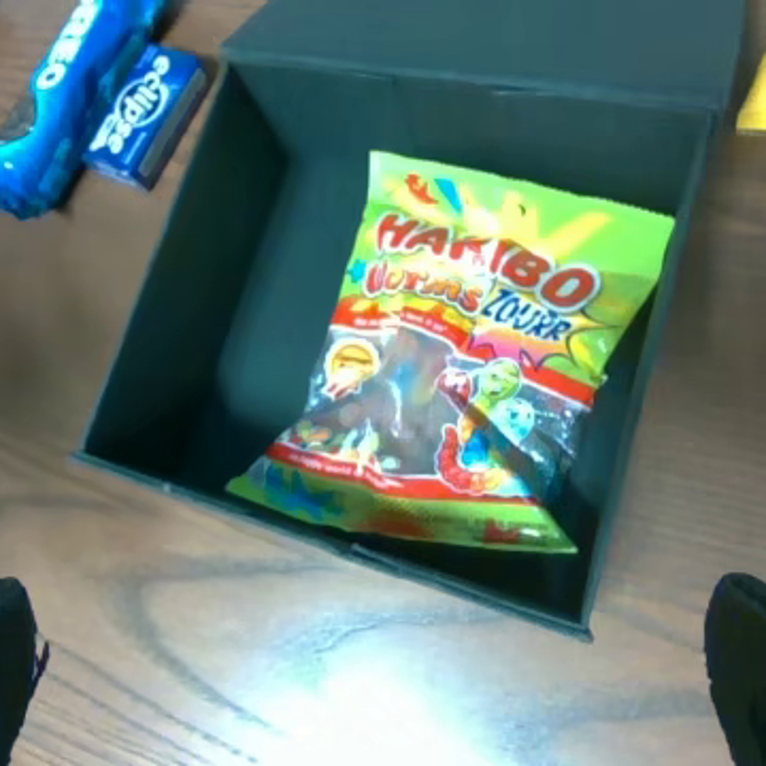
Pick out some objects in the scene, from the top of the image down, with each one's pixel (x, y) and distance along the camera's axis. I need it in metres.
1. small blue Oreo pack: [164, 90]; 0.375 m
2. dark green box: [626, 101]; 0.243 m

